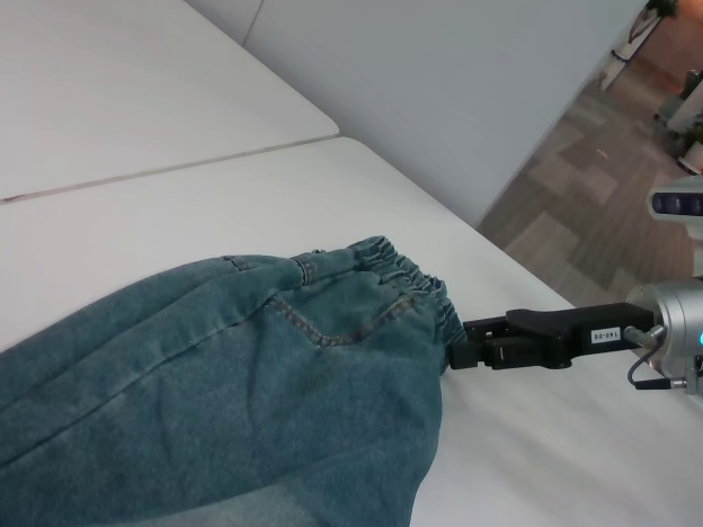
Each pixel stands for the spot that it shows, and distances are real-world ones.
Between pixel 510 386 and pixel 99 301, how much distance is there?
1.085 ft

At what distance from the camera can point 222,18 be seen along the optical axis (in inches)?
35.28

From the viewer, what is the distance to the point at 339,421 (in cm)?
41.9

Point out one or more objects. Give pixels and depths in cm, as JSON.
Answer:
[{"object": "grey wall", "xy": [468, 81], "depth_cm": 76.7}, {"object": "waist", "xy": [416, 279], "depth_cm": 55.6}]

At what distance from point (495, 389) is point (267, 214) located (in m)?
0.236

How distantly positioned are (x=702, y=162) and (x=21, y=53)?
5.667 m

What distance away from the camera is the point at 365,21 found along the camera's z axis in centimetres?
80.3

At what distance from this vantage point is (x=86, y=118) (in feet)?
1.829

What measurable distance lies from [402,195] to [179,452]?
0.473m

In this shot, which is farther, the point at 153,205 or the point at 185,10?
the point at 185,10

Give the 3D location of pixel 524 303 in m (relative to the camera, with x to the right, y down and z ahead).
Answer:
(0.177, 0.041, 0.704)

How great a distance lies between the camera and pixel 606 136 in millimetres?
5013

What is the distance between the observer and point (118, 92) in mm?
619

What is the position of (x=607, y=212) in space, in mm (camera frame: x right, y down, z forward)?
(1316, -264, 3562)

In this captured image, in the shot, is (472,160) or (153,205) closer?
(153,205)

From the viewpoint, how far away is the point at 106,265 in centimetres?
43.4

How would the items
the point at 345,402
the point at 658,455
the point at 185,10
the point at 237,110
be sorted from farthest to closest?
the point at 185,10, the point at 237,110, the point at 658,455, the point at 345,402

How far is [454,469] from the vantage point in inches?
17.73
